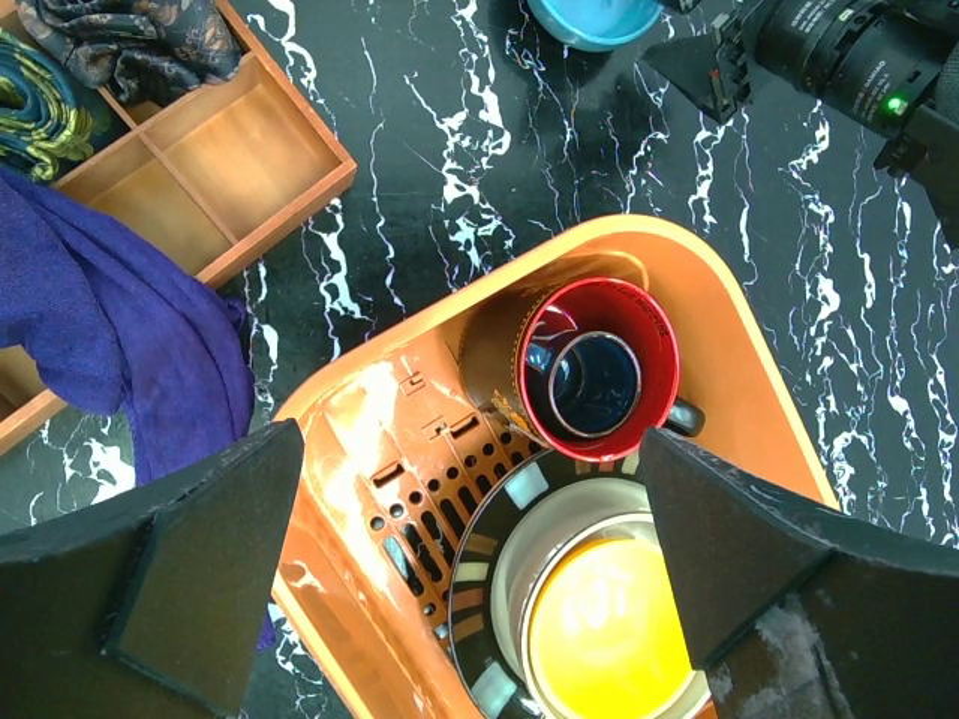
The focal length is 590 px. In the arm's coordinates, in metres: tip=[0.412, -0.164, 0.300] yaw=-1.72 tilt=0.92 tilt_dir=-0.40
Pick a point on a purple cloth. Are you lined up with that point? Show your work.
Purple cloth: at (122, 330)
Going straight down, the gripper lands at: (359, 396)
Offset right in the image: about -0.134 m
Offset up in the image: about 0.037 m
Image right, in the arm's axes = (cos(yaw), sin(yaw)) = (cos(-1.72), sin(-1.72)) = (-0.149, -0.989)
Image up, in the arm's axes = (-sin(yaw), cos(yaw)) = (0.989, -0.149)
Move = offset right * image right + offset up * image up = -0.134 * (-0.149, -0.989) + 0.037 * (0.989, -0.149) = (0.057, 0.127) m
New position = tip + move = (0.412, -0.164) + (0.057, 0.127) = (0.469, -0.037) m
Length of the move = sqrt(0.057^2 + 0.127^2) = 0.139 m
Lined up (within 0.02 m)? 0.139 >= 0.02, so no
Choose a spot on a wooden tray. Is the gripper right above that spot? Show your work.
Wooden tray: at (218, 173)
Going straight down, the gripper lands at: (359, 396)
Offset right in the image: about -0.094 m
Offset up in the image: about 0.148 m
Image right, in the arm's axes = (cos(yaw), sin(yaw)) = (cos(-1.72), sin(-1.72)) = (-0.149, -0.989)
Image up, in the arm's axes = (-sin(yaw), cos(yaw)) = (0.989, -0.149)
Move = offset right * image right + offset up * image up = -0.094 * (-0.149, -0.989) + 0.148 * (0.989, -0.149) = (0.160, 0.071) m
New position = tip + move = (0.412, -0.164) + (0.160, 0.071) = (0.572, -0.093) m
Length of the move = sqrt(0.160^2 + 0.071^2) = 0.175 m
Lined up (within 0.02 m)? 0.175 >= 0.02, so no
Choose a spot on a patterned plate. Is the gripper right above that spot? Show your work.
Patterned plate: at (501, 695)
Going straight down, the gripper lands at: (359, 396)
Offset right in the image: about 0.090 m
Offset up in the image: about -0.196 m
Image right, in the arm's axes = (cos(yaw), sin(yaw)) = (cos(-1.72), sin(-1.72)) = (-0.149, -0.989)
Image up, in the arm's axes = (-sin(yaw), cos(yaw)) = (0.989, -0.149)
Move = offset right * image right + offset up * image up = 0.090 * (-0.149, -0.989) + (-0.196) * (0.989, -0.149) = (-0.207, -0.060) m
New position = tip + move = (0.412, -0.164) + (-0.207, -0.060) = (0.205, -0.224) m
Length of the move = sqrt((-0.207)^2 + (-0.060)^2) = 0.216 m
Lined up (within 0.02 m)? 0.216 >= 0.02, so no
